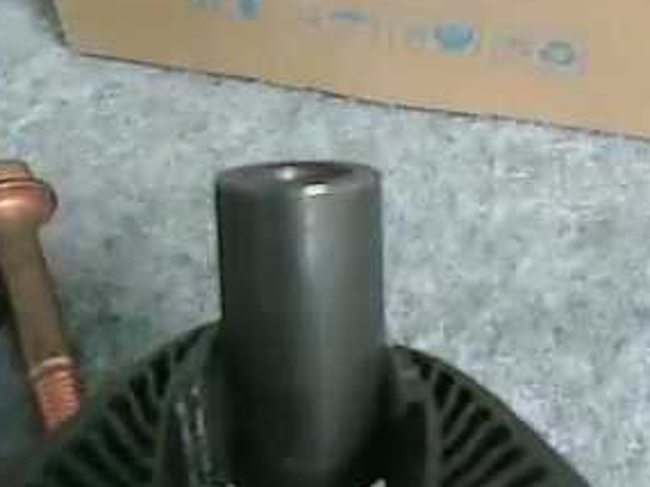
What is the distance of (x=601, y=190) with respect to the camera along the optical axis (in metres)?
0.222

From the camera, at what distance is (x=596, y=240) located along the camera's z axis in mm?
215

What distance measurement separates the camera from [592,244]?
0.214 meters

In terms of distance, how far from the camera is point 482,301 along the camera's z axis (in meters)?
0.207

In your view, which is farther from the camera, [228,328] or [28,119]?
[28,119]

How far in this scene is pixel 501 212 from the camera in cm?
21.9

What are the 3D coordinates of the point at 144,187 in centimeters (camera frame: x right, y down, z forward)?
(-3.9, -1.2, 22.2)

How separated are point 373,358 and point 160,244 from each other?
4.10 inches

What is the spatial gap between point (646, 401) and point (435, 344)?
0.041m

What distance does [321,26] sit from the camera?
217 millimetres

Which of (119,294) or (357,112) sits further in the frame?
(357,112)

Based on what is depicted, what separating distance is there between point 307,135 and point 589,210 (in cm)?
6.4

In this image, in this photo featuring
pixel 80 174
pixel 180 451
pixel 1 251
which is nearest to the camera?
pixel 180 451

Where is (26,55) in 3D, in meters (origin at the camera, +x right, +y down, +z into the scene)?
(-0.070, -0.044, 0.242)

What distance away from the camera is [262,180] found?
113mm

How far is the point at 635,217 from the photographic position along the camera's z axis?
0.715 ft

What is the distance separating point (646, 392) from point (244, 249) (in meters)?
0.112

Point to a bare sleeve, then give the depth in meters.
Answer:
(301, 303), 0.113 meters
